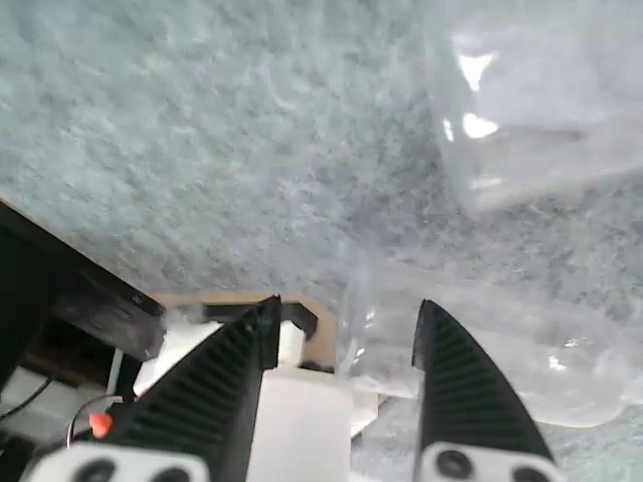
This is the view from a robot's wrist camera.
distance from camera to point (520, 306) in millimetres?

171

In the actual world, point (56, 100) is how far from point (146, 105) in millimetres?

27

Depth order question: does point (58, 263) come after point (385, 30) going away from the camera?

Yes.

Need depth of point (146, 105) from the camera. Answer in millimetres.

130

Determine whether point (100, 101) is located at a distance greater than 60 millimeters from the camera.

Yes.

